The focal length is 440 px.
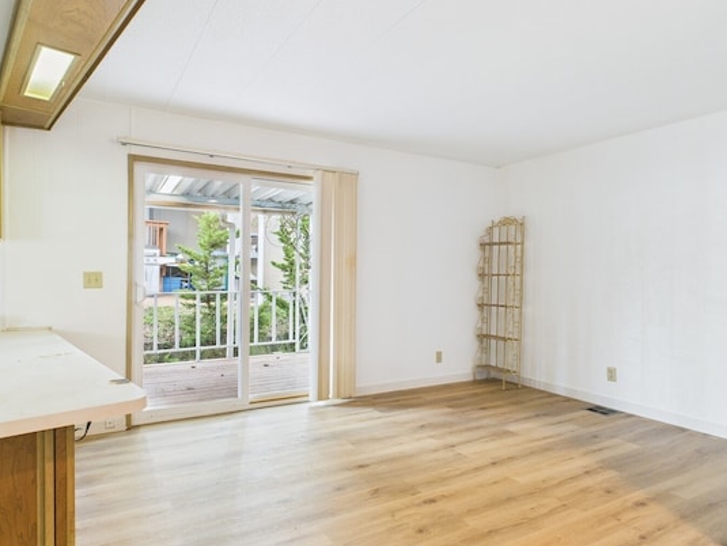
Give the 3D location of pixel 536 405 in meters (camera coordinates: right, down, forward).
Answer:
(1.53, 1.17, 4.03)

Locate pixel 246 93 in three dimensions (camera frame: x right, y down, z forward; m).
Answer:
(-0.78, -1.21, 2.88)

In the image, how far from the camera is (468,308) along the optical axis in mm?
4894

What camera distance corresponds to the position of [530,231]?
4681 mm

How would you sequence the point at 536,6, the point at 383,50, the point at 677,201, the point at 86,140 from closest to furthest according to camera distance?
the point at 536,6 < the point at 383,50 < the point at 86,140 < the point at 677,201

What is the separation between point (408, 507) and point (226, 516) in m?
0.89

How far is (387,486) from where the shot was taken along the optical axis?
2450mm

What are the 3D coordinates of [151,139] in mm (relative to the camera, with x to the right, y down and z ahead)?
(-1582, -1000, 3196)

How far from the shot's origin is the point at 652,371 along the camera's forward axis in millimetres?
3724

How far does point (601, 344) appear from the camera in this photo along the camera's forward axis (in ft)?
13.4

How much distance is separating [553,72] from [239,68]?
6.01 ft

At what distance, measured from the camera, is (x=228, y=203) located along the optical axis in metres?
3.64

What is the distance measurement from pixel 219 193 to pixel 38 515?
114 inches

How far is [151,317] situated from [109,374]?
3273 millimetres

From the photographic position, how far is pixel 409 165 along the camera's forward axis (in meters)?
4.45

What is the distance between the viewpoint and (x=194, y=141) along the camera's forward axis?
133 inches

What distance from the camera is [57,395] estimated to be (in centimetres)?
114

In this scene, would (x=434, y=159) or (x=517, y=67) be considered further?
(x=434, y=159)

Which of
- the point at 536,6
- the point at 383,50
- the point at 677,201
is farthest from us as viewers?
the point at 677,201

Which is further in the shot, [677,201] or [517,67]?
[677,201]

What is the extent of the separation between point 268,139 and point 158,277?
1.45 meters

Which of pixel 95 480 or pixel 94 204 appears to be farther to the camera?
pixel 94 204

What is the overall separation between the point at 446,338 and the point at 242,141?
2823mm
